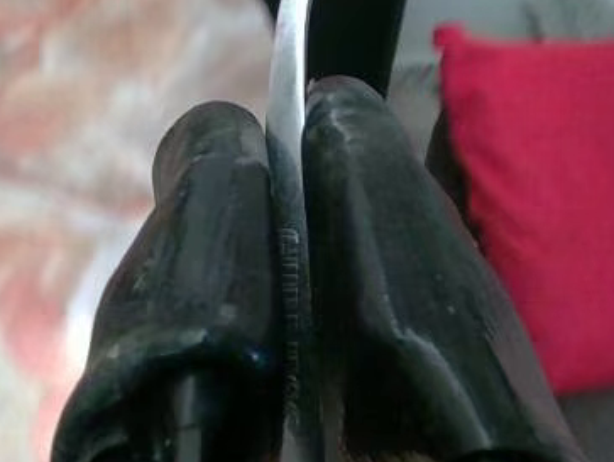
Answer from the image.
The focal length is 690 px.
[request] Taking the spot at (4, 253) as the reference, how far behind it is the spot at (26, 36) in depth? Tell me briefly.
[reply] The spot at (26, 36) sits deeper in the scene than the spot at (4, 253), by 13.6 centimeters.
[request] So how far away from us is the spot at (31, 12) in this picture? Tell me briefly.
[reply] The spot at (31, 12) has a depth from the camera of 44.4 centimeters.
[request] Where along the depth axis is the spot at (501, 202), counting from the camera? Tell me briefly.
[reply] The spot at (501, 202) lies at roughly 66.3 centimeters from the camera.
[request] Tell me if the spot at (234, 49) is nearer to the camera than 27 centimeters. Reply YES or NO.
[reply] NO
[request] For this image, determine the depth of the spot at (21, 454). Tell me briefly.
[reply] The spot at (21, 454) has a depth from the camera of 22.4 centimeters.
